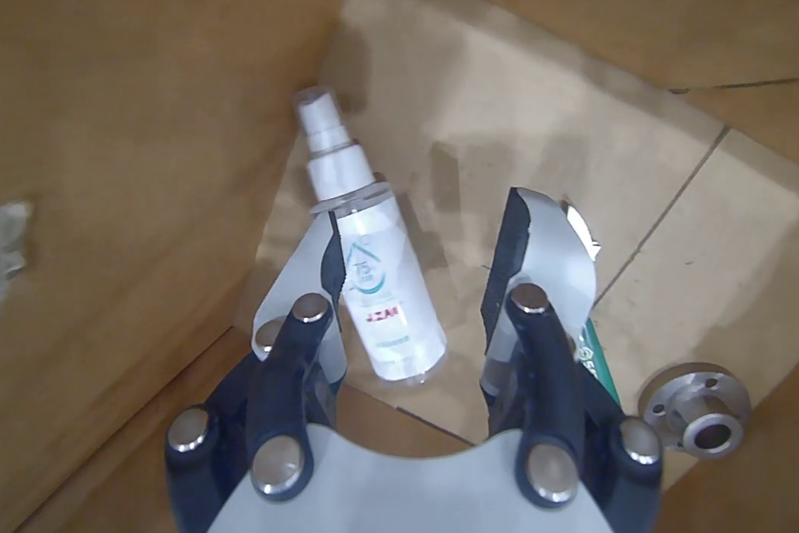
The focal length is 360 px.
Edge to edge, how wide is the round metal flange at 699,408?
5.4 cm
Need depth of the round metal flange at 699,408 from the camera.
18.1 cm
